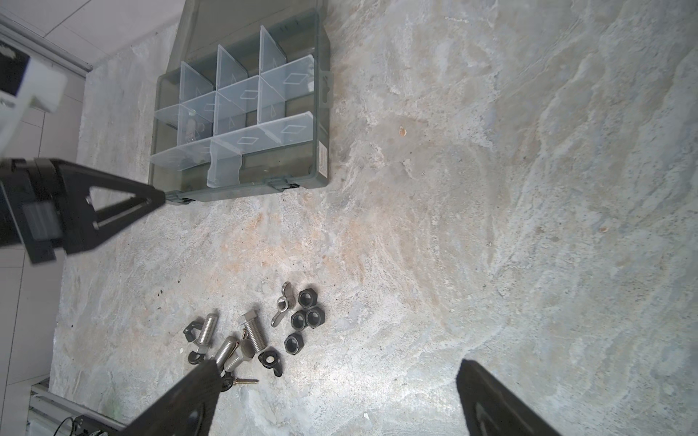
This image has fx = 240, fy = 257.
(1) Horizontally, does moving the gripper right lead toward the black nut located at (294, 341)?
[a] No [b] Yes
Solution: [a] No
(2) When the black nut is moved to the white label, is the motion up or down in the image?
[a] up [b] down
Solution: [a] up
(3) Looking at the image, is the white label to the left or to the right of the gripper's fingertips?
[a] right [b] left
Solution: [b] left
